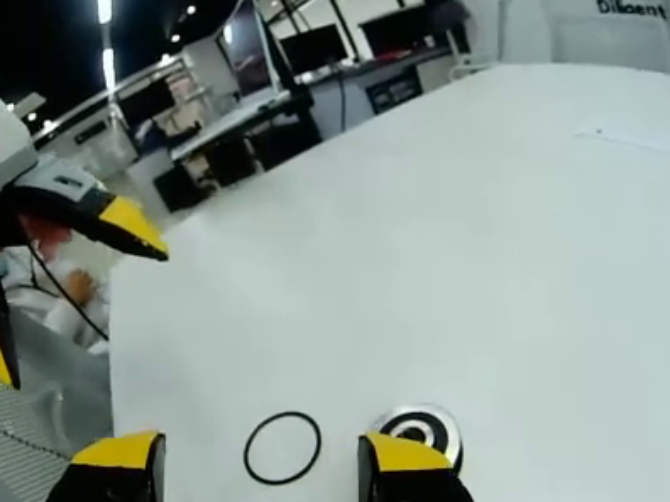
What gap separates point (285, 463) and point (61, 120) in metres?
4.766

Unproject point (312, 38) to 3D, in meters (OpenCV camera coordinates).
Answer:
(-0.091, -1.464, 2.151)

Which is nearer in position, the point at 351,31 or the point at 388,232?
the point at 388,232

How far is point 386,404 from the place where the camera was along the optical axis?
0.172 m

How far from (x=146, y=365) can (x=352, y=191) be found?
0.955 feet

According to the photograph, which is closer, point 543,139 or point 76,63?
point 543,139

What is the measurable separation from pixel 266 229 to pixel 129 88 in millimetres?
4323

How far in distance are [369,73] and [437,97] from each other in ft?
3.992

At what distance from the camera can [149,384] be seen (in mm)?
234

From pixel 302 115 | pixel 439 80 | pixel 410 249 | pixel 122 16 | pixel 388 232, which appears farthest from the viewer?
pixel 122 16

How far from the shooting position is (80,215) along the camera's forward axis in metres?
0.165

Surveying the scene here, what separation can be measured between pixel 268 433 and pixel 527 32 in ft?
6.909

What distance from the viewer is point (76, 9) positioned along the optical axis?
2.011 m

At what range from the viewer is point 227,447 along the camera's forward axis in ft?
0.566

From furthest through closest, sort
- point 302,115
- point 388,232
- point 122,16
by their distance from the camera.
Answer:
point 122,16, point 302,115, point 388,232

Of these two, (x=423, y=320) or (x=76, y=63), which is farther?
(x=76, y=63)

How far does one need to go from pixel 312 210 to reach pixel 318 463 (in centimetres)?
30.1

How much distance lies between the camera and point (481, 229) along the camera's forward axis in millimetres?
275

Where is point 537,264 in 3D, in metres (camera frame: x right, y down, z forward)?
(0.142, 0.008, 0.220)

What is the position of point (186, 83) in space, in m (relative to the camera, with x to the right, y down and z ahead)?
(-1.610, -1.951, 3.517)

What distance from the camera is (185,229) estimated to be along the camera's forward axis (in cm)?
51.3

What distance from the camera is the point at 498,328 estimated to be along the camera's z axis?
0.190m

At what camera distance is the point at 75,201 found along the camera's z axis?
165mm
